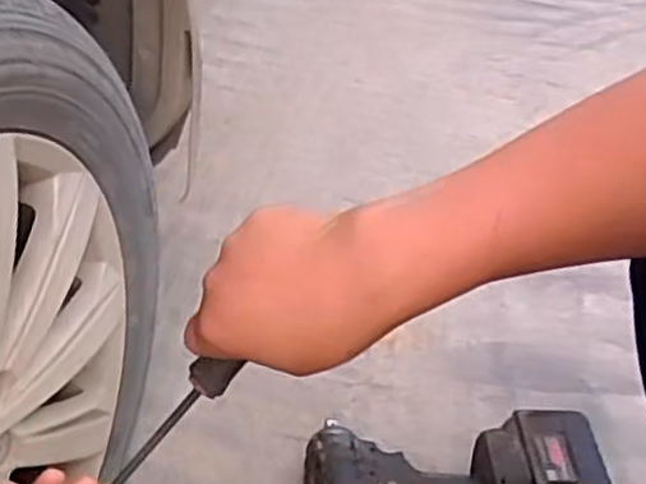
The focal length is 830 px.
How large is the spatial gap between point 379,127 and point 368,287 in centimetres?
101.0

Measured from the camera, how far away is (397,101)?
4.853ft

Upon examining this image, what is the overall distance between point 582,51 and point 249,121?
65.5 cm

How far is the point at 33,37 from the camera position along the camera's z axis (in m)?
0.481

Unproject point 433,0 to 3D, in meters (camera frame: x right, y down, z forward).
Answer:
(0.225, -0.500, 1.831)

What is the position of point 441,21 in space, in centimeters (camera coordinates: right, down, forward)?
(23.0, -43.7, 174.5)

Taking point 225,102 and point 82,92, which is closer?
point 82,92

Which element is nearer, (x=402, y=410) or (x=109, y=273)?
(x=109, y=273)

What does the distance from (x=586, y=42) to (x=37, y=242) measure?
1.363 meters

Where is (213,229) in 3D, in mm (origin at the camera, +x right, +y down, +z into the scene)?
(-155, -16, 1164)

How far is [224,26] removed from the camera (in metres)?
1.673

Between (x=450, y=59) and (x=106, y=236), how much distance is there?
1.073 meters

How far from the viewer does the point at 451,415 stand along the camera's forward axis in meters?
0.916

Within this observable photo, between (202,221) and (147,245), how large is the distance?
45.0cm

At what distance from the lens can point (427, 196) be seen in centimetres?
42.2

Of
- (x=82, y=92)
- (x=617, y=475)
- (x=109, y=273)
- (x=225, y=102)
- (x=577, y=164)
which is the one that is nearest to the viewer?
(x=577, y=164)

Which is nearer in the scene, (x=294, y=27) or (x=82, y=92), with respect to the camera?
(x=82, y=92)

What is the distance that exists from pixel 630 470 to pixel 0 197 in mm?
699

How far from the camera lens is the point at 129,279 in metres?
0.701

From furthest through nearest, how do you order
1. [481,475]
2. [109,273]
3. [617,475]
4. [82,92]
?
[617,475] > [481,475] > [109,273] > [82,92]

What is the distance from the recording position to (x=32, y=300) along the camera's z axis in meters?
0.566

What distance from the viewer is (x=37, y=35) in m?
0.485

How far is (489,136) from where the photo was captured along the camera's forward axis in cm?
142.3
